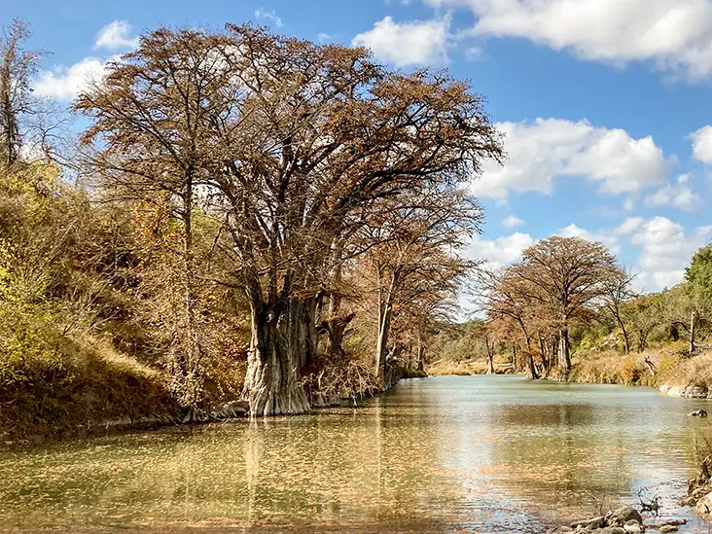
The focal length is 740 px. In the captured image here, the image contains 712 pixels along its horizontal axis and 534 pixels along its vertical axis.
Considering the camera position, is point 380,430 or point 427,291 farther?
point 427,291

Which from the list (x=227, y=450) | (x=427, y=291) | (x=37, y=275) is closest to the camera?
(x=227, y=450)

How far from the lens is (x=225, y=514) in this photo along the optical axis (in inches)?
361

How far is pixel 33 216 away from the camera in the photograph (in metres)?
24.0

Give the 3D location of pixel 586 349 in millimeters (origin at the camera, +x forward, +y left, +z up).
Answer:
(68434, -21989, -7919)

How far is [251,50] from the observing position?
917 inches

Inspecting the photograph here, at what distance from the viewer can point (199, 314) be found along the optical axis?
20.8 m

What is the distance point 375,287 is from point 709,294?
95.1 ft

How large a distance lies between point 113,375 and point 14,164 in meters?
12.0

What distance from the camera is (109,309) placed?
85.3 feet

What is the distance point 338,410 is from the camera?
2605 cm

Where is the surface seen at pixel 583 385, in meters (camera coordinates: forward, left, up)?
(44.51, -14.12, -7.40)

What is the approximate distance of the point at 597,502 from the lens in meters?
9.20

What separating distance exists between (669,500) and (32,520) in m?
7.79

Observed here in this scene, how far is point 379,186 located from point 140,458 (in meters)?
13.5

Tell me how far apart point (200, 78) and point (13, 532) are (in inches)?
612

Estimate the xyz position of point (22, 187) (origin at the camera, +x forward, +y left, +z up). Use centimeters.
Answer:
(2437, 1029, 248)

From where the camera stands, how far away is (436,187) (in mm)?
26131

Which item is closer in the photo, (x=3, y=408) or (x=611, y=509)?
(x=611, y=509)

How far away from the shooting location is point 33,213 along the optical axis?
24.0m

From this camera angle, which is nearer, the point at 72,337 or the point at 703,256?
the point at 72,337

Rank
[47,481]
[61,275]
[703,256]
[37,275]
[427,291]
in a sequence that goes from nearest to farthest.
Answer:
[47,481], [37,275], [61,275], [427,291], [703,256]

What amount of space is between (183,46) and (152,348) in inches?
352
